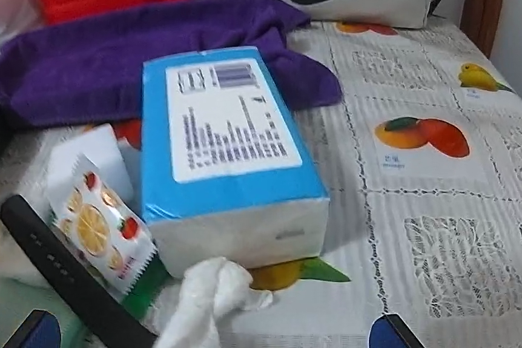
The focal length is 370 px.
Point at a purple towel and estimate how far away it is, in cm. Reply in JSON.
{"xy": [77, 71], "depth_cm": 38.9}
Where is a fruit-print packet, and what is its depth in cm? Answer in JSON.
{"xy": [93, 219], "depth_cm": 18.6}
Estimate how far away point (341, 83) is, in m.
0.329
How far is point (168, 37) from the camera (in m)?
0.424
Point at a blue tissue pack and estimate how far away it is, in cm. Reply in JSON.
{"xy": [231, 183], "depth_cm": 17.5}
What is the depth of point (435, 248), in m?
0.202
